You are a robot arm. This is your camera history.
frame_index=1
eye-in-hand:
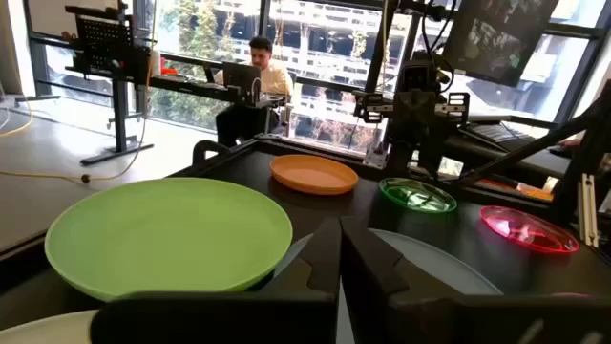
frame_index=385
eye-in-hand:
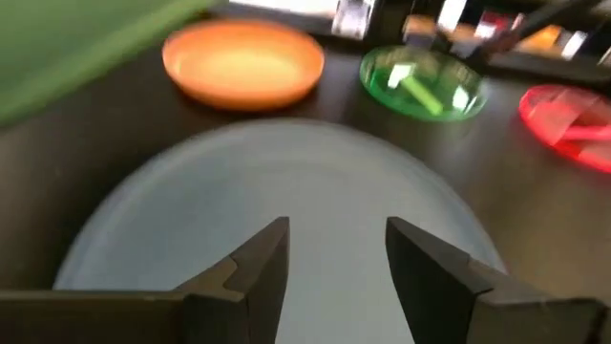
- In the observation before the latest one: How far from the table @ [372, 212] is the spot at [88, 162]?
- Close to 2.84 meters.
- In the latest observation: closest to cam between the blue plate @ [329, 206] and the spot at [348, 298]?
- Pretty sure it's the spot at [348, 298].
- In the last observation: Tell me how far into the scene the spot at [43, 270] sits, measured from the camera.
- Roughly 0.19 meters from the viewpoint.
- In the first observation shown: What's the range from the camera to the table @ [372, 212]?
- Approximately 0.55 meters.
